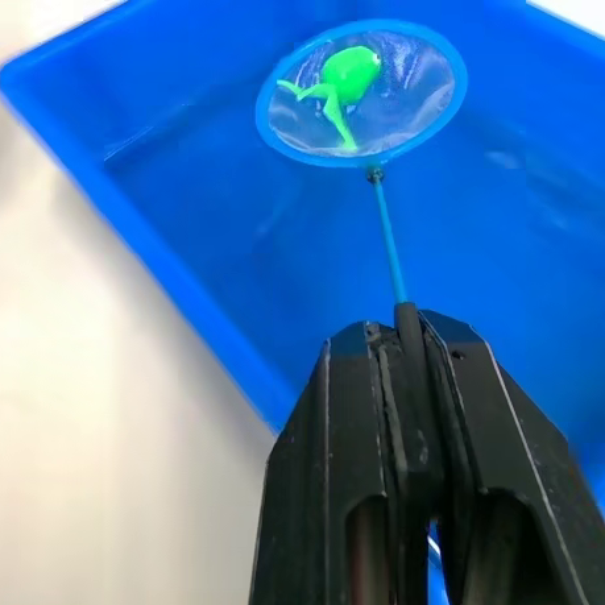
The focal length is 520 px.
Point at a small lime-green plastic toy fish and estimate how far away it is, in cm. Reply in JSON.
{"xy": [352, 69], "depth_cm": 18.6}
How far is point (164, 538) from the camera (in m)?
0.190
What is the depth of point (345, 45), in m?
0.190
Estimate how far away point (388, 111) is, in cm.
18.2
